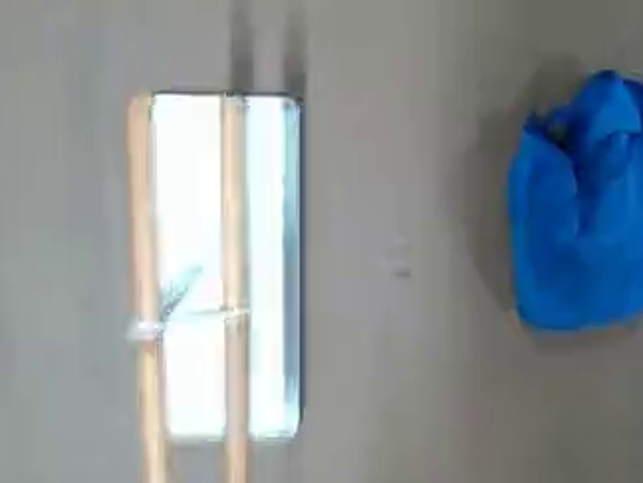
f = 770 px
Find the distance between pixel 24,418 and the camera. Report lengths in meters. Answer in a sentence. Pixel 24,418 has a depth from the camera of 0.570 meters.
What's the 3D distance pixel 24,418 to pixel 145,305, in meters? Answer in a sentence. The direct distance between pixel 24,418 and pixel 145,305 works out to 0.129 meters.
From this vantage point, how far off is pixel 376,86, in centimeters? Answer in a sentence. The z-distance from the camera to pixel 376,86 is 51.6 centimeters.
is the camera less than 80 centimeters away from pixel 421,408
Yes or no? Yes
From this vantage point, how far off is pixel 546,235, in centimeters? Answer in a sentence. In camera coordinates, pixel 546,235 has a depth of 50.3 centimeters.
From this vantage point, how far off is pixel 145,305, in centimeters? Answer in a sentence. In this image, the depth of pixel 145,305 is roughly 53.8 centimeters.
